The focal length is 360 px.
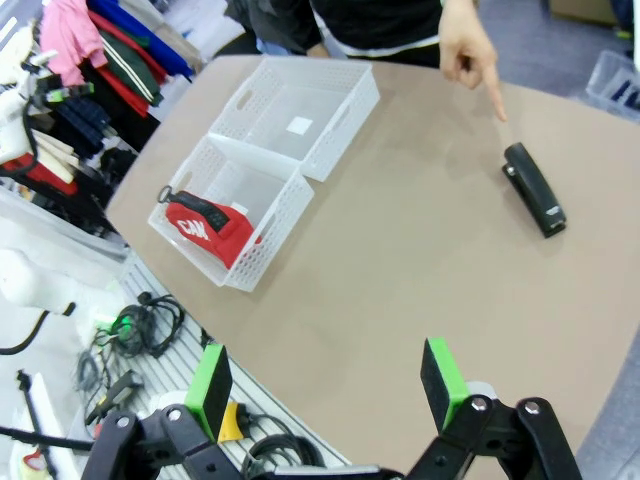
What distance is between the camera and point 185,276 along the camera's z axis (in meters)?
0.67

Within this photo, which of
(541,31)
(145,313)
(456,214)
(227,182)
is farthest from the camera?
(541,31)

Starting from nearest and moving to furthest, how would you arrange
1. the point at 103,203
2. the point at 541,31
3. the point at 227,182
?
the point at 227,182 → the point at 541,31 → the point at 103,203

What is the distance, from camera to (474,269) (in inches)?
16.62

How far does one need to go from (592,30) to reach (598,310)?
207.4cm

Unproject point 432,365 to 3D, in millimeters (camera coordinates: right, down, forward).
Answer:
(41, 43, 123)

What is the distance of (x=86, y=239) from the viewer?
2.06m

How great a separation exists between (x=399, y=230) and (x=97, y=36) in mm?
1812

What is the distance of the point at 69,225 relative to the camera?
201.6cm

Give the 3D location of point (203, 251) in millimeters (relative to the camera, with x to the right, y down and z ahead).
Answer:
(-214, 9, 642)

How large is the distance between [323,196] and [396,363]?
28.6 cm

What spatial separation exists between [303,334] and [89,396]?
0.87 metres

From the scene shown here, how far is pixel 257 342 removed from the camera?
1.741 ft

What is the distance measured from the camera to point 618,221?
346mm

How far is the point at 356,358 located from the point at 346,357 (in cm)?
1.4

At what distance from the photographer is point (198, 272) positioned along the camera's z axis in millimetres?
651

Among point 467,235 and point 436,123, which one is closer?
point 467,235

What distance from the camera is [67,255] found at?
1.65 metres

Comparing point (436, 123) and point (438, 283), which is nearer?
point (438, 283)

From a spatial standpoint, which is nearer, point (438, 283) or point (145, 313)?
point (438, 283)

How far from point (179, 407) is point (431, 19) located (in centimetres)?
80.4

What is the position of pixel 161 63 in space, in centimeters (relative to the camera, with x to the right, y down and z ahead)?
(-88.5, -102.1, 171.2)

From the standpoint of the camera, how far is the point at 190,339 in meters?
0.78
